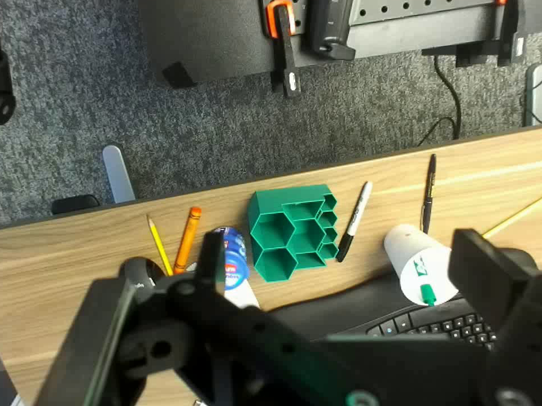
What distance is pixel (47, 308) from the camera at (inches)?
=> Roughly 25.7 inches.
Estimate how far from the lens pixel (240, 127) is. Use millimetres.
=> The depth is 1334 millimetres.
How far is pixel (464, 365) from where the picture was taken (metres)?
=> It's roughly 0.087 metres from the lens.
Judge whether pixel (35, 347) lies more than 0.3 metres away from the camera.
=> Yes.
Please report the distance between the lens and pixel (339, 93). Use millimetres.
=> Looks like 1336 millimetres.
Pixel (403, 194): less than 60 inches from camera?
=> Yes.
